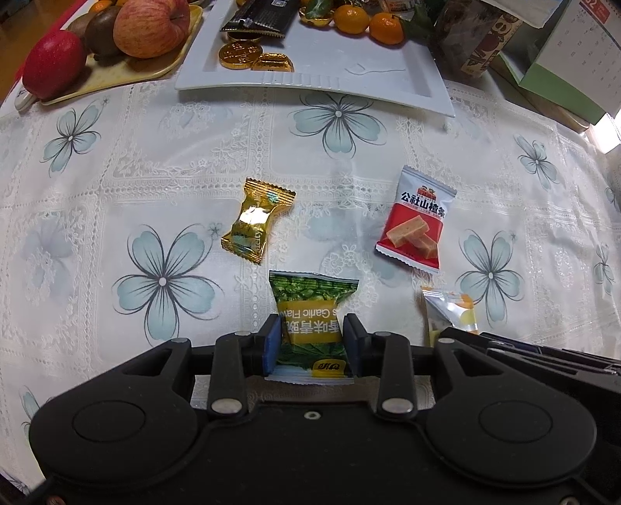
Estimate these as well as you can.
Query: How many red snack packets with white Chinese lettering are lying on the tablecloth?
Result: Just one
Query: How far away from the viewer does the spot at pixel (462, 37) sit (centimetres)?
Result: 21.5 centimeters.
Query: Say the depth of the spot at pixel (416, 68). (Unit: centimetres)
Result: 24.0 centimeters.
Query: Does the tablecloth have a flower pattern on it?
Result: Yes, it is decorated with blue-green flowers.
Query: Determine the additional camera distance of the spot at pixel (489, 87) over the crinkly green pack at (313, 311). (Unit: centimetres)
Result: 12.2 centimeters.
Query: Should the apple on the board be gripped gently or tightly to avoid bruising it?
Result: Gently
Query: Work out how far the spot at pixel (293, 93) is from the camera's viewpoint. (Unit: centimetres)
Result: 21.8 centimeters.
